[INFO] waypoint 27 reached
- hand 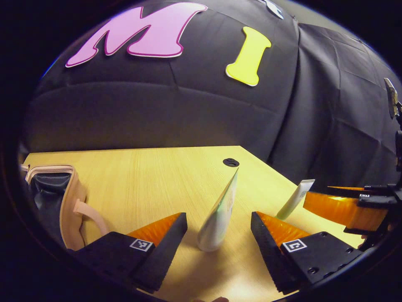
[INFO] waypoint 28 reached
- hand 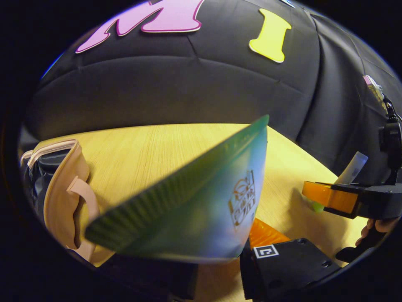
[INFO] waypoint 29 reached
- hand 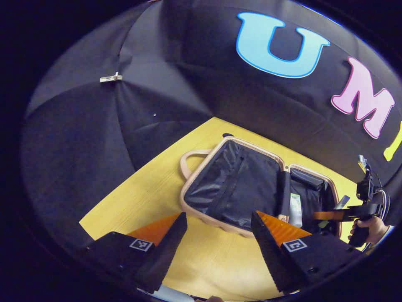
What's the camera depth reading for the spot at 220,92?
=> 49.6 centimetres
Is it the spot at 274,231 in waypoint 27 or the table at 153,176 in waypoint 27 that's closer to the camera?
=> the spot at 274,231 in waypoint 27
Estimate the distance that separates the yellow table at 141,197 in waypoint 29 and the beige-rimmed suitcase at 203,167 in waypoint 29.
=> 18.3 centimetres
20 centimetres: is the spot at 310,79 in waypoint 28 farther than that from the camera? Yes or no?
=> yes
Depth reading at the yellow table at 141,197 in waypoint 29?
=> 29.1 centimetres
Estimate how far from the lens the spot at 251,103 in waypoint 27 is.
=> 42.1 centimetres
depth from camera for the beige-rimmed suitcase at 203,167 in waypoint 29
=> 34.2 centimetres
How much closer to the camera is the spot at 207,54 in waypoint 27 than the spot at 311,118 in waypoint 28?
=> 16.9 centimetres
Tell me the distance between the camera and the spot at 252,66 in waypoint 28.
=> 28.4 centimetres
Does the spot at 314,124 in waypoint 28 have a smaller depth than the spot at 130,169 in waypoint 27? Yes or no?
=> no
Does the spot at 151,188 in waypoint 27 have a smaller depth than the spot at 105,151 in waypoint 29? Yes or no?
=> yes
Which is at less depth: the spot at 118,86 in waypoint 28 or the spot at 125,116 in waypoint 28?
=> the spot at 118,86 in waypoint 28
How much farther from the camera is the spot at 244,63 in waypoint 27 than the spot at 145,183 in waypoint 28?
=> 10.9 centimetres
